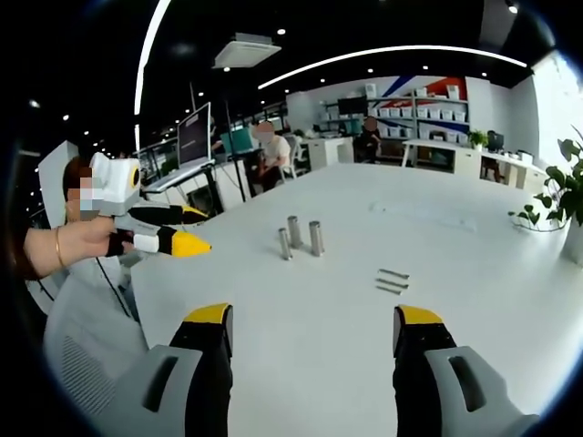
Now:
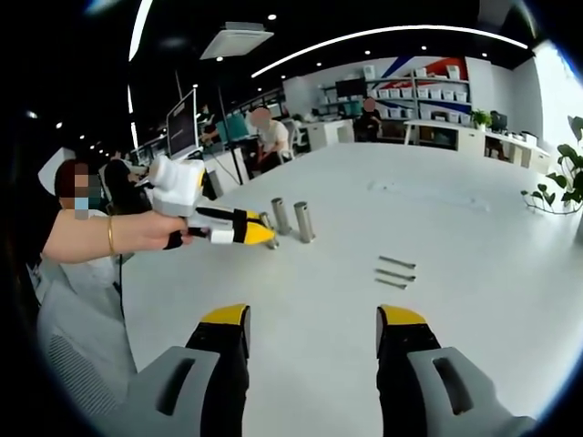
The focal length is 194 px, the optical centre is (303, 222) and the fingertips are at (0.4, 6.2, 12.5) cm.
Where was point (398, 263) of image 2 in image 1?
[395, 274]
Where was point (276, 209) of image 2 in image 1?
[291, 226]
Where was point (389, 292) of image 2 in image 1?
[387, 296]
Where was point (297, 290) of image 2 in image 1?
[311, 295]
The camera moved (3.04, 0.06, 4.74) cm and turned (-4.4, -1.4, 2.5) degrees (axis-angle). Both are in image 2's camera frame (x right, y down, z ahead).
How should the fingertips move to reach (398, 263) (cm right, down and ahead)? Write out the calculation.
In image 1: (395, 274)
Lens distortion: too large to triangulate
Depth by eye: about 23.2 cm
Right of the camera: about 12.7 cm
Down from the camera: about 5.5 cm
From the fingertips = (right, down, depth) - fingertips = (12.7, 5.5, 23.2) - (0.4, 6.2, 12.5) = (12.3, -0.7, 10.7) cm
Between the fingers? no
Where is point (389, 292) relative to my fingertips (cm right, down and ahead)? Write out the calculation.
In image 1: (387, 296)
Lens distortion: too large to triangulate
Depth by eye: about 19.9 cm
Right of the camera: about 10.0 cm
Down from the camera: about 8.1 cm
From the fingertips = (right, down, depth) - fingertips = (10.0, 8.1, 19.9) - (0.4, 6.2, 12.5) = (9.6, 1.9, 7.4) cm
Between the fingers? no
